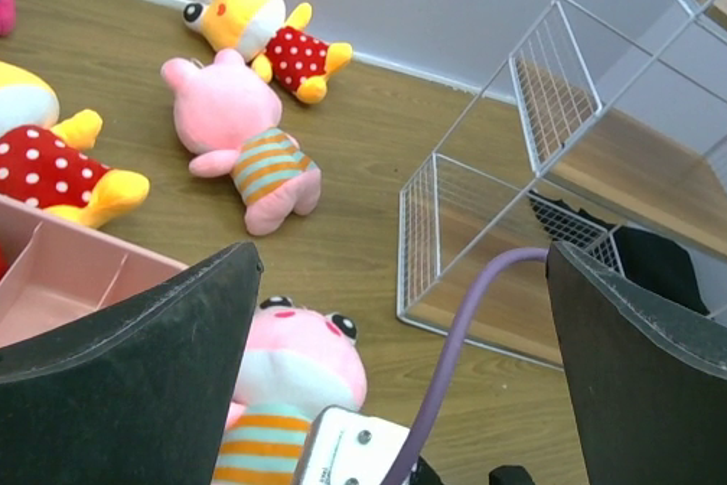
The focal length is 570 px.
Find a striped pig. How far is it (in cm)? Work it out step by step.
Location: (225, 107)
Edge pixels: (193, 63), (284, 221)
Apparent size = sqrt((284 - 193)**2 + (221 - 63)**2) = 182 px
True size ~ 19.0 cm
Depth = focal length * true size / apparent size = 570 * 19.0 / 182 = 59.5 cm
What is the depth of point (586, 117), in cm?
45.7
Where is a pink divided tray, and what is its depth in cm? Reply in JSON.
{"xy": [68, 272], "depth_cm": 42.1}
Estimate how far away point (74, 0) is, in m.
0.657
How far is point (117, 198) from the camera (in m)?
0.454
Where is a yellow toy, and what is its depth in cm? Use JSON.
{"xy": [241, 19], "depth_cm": 69.3}
